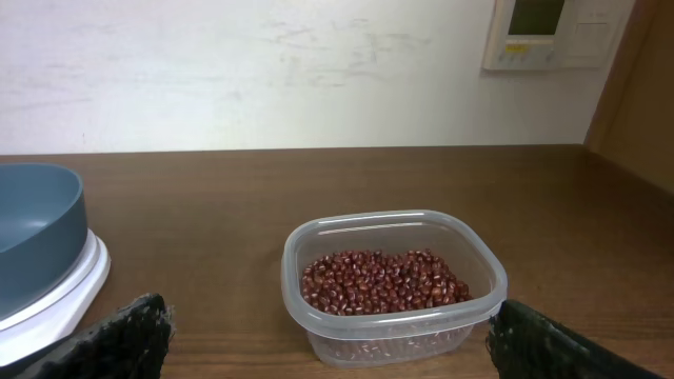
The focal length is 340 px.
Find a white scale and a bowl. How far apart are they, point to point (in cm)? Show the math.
White scale: at (45, 321), depth ~ 26.4 cm
Bowl: at (392, 236), depth ~ 31.2 cm
Difference across the image ~ 28.5 cm
Depth difference = 31.2 - 26.4 = 4.8 cm
Straight-line distance = sqrt(difference across the image**2 + depth difference**2) = sqrt(28.5**2 + 4.8**2) = 28.9 cm
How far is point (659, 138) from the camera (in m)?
0.537
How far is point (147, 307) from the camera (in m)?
0.086
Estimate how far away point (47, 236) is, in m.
0.243
